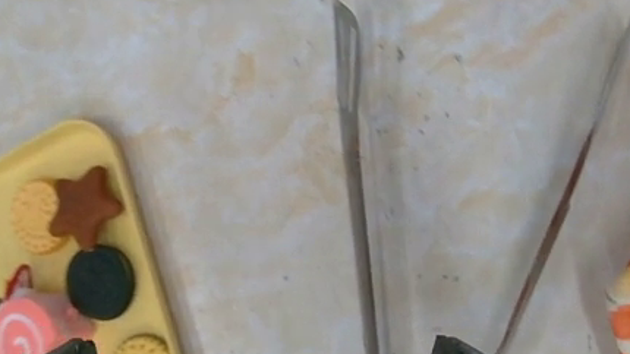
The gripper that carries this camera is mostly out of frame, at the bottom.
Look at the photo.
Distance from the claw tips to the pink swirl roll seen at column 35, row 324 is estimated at 26.6 cm.
